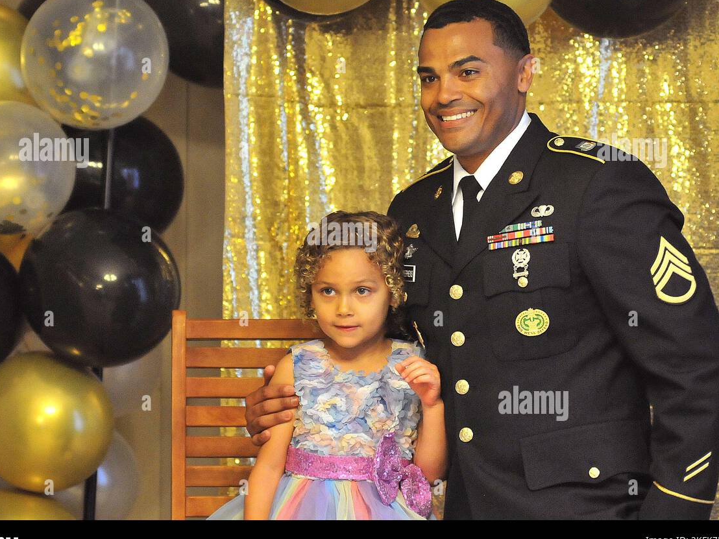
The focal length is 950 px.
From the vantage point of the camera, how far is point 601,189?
1660 millimetres

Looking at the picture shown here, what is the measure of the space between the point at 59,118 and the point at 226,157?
1.55 feet

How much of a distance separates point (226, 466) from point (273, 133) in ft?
3.06

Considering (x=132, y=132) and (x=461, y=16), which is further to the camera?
(x=132, y=132)

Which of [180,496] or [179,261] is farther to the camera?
[179,261]

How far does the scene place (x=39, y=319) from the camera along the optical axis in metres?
2.29

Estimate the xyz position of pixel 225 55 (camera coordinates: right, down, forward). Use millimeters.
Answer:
(-367, -586, 2587)

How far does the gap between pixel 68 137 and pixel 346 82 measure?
78 centimetres

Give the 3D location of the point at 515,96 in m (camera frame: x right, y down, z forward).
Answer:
(0.29, -0.33, 1.79)

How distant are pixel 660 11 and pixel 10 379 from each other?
1.86m

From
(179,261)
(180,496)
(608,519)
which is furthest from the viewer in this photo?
(179,261)

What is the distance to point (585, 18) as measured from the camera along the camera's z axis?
95.5 inches

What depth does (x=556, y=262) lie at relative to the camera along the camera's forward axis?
5.51 ft

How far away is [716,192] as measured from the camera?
2.60 m

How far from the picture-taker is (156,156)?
8.63 feet

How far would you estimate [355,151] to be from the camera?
2708 millimetres

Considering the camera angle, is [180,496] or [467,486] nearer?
[467,486]

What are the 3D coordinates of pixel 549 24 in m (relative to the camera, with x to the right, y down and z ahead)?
(0.53, -0.68, 2.62)

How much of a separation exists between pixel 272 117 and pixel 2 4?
2.56ft

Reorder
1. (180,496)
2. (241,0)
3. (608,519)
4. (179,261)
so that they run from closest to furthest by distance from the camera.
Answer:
1. (608,519)
2. (180,496)
3. (241,0)
4. (179,261)

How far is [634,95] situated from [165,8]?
4.27ft

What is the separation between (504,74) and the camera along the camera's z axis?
5.74 feet

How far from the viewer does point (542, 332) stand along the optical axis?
5.56 ft
